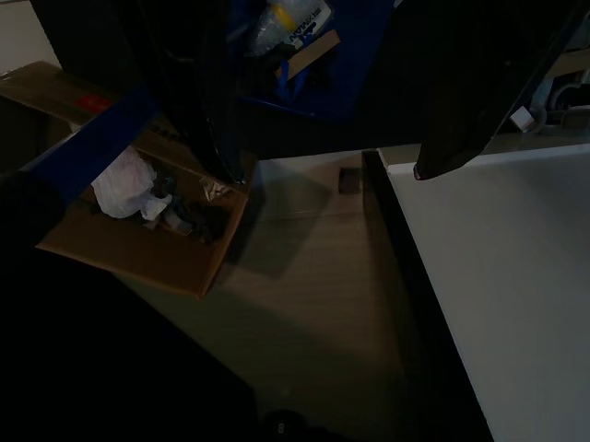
Point (x=78, y=136) has a depth from the camera of 18.2 centimeters.
The camera sees point (x=499, y=230) at a depth of 51.0 centimeters.
The range from the camera to point (x=575, y=307) is 39.9 centimeters.
In this image, the depth of point (x=73, y=100) is roughly 58.6 centimeters.
Looking through the camera, point (x=329, y=146) is about 74.0 centimeters away.
From the viewpoint of this photo, point (x=467, y=365) is 36.3 centimeters away.
From the lens, point (x=152, y=147) is about 57.7 centimeters away.
